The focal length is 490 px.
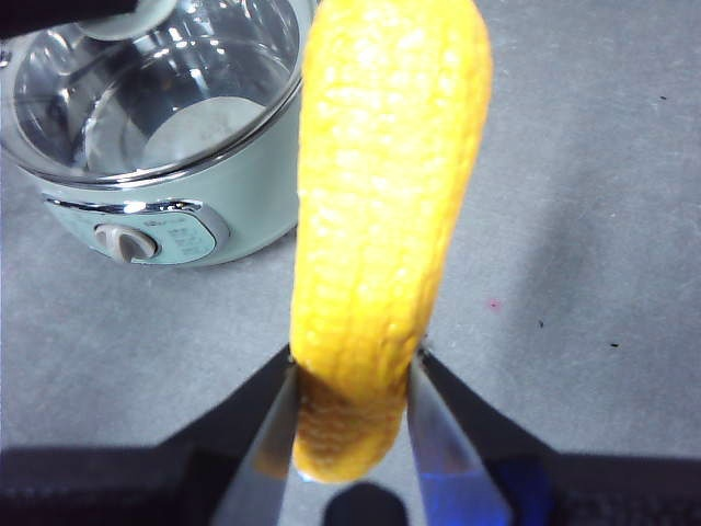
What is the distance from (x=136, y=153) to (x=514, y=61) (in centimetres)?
35.8

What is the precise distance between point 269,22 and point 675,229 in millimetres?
356

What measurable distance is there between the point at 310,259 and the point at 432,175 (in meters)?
0.032

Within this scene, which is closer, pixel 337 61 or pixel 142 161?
pixel 337 61

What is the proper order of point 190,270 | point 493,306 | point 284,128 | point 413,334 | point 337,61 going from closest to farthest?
1. point 337,61
2. point 413,334
3. point 284,128
4. point 493,306
5. point 190,270

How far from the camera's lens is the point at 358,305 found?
111mm

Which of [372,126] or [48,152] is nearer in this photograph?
[372,126]

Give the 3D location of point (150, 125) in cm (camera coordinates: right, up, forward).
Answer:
(-17.7, 11.5, 42.0)

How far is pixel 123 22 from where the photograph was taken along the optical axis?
0.290 meters

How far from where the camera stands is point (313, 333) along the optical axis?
0.379 feet

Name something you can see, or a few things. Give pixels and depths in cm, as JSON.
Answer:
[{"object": "yellow corn", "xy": [383, 197], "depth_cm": 10.2}, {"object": "pot", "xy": [246, 192], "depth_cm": 31.7}]

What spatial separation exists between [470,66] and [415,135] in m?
0.016

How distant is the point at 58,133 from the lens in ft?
1.160

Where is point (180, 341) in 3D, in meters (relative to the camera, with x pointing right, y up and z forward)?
(-0.140, -0.063, 0.387)

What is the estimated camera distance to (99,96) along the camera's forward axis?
0.390m

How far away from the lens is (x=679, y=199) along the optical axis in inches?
16.10

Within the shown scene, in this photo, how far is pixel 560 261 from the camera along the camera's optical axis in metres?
0.394

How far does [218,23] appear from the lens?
0.385m
